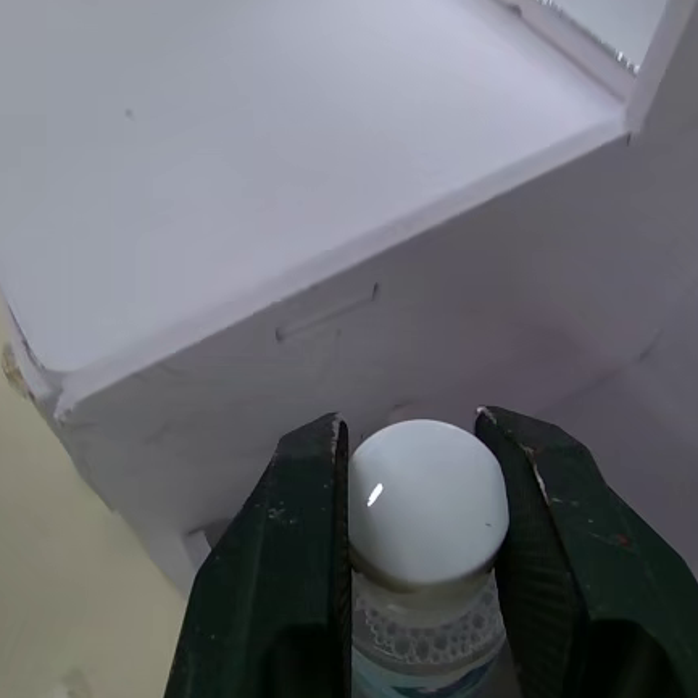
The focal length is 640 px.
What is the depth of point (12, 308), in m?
0.09
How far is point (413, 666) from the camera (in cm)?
9.7
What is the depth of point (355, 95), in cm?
12.3
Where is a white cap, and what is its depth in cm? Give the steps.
Location: (429, 519)
Endpoints: (428, 421), (428, 585)
Size in pixels = 585 - 421 = 164 px
True size: about 2.1 cm
Depth = focal length * true size / size in pixels = 640 * 2.1 / 164 = 8.2 cm
